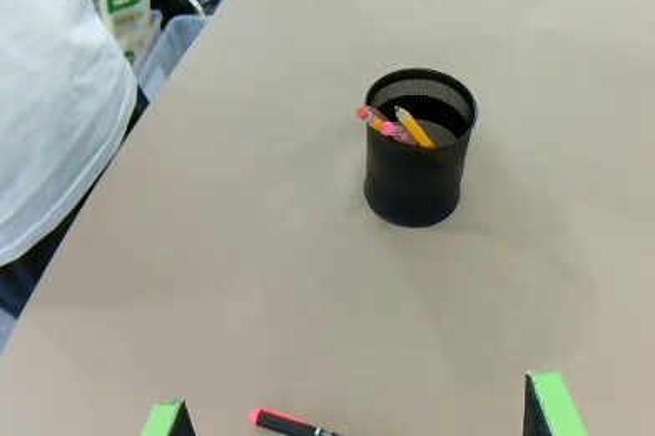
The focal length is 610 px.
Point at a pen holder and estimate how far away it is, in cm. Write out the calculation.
Position in the image: (411, 181)
Edge pixels: (418, 226), (421, 69)
Size in pixels = √((421 − 418)² + (226 − 69)²) = 157 px
True size ≈ 12.6 cm
Distance = focal length × true size / size in pixels = 610 × 12.6 / 157 = 49.0 cm
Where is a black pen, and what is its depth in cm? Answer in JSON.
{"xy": [264, 418], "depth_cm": 40.4}
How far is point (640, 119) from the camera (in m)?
0.560
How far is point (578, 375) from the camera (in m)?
0.423
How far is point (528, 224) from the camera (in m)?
0.495
